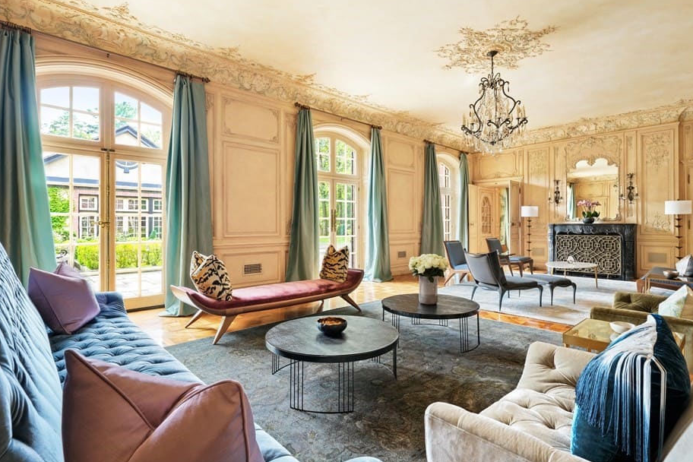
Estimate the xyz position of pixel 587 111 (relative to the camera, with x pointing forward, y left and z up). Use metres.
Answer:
(6.47, -4.30, 2.13)

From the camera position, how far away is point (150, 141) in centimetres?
454

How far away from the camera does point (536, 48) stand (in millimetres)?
4135

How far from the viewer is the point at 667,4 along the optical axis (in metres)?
3.28

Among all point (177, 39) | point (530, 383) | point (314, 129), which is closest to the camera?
point (530, 383)

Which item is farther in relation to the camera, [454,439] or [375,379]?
[375,379]

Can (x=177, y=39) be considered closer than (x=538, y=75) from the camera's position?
Yes

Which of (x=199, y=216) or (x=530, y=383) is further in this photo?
(x=199, y=216)

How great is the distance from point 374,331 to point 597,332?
1.35 m

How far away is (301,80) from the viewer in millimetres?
5199

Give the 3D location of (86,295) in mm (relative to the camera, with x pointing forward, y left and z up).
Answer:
(2464, 1662, -410)

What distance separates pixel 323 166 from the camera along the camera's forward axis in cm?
640

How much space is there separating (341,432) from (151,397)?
1.40 metres

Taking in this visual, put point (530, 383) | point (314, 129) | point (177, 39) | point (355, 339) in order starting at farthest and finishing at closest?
point (314, 129), point (177, 39), point (355, 339), point (530, 383)

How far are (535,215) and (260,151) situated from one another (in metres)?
5.54

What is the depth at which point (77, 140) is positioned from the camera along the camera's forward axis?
4.02 m

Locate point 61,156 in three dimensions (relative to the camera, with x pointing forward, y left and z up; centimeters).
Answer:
(396, 294, 77)

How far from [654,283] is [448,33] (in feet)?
12.6

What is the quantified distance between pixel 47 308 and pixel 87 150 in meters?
2.46

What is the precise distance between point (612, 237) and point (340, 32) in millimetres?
6315

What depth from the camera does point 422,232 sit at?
7.55 m

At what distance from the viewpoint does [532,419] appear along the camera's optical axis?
4.24 ft

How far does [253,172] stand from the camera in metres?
5.16
